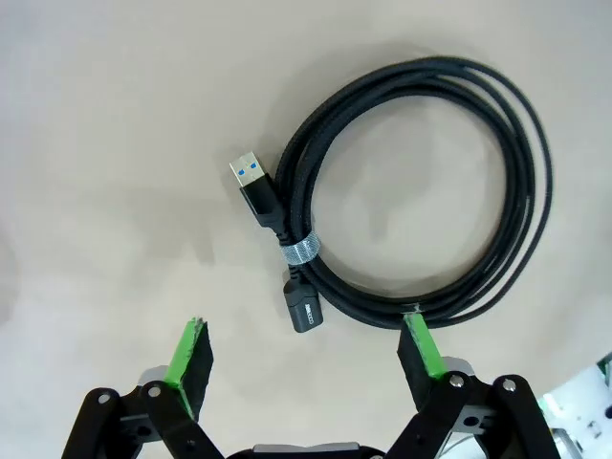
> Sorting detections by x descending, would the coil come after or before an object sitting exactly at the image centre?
before
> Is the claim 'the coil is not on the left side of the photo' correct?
yes
